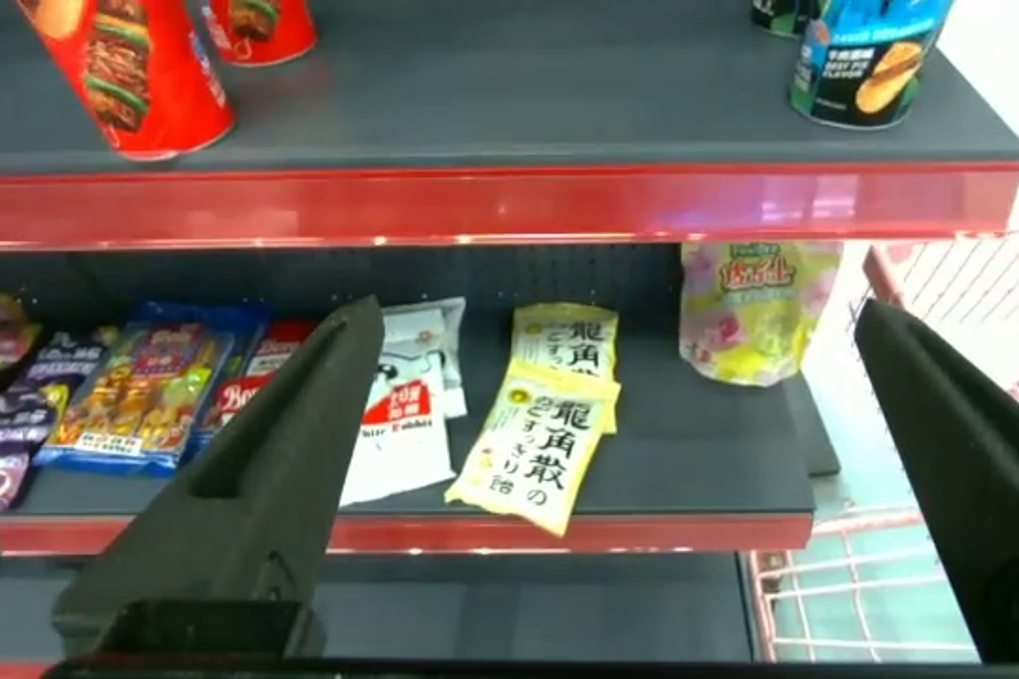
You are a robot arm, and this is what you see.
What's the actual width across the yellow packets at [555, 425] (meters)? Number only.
0.121

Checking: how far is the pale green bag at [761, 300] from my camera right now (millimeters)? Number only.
687

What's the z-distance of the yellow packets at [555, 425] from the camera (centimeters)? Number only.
68.1

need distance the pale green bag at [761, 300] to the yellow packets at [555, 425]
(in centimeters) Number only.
26.4

